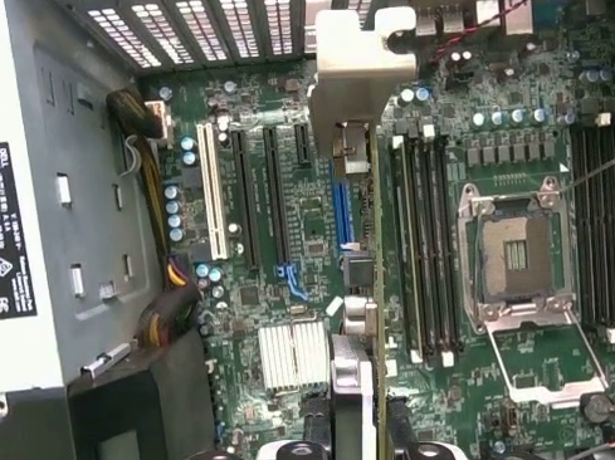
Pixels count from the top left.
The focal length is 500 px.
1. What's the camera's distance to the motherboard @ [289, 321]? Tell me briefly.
The motherboard @ [289, 321] sits about 0.330 meters away.
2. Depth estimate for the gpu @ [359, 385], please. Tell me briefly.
About 0.135 meters.
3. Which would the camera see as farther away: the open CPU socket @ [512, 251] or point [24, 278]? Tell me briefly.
Looks like the open CPU socket @ [512, 251].
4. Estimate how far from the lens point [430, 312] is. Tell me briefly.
0.328 meters, roughly.
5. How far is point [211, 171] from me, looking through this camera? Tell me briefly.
I'd say 0.316 meters.
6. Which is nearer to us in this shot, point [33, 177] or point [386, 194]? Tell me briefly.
Closer: point [33, 177]
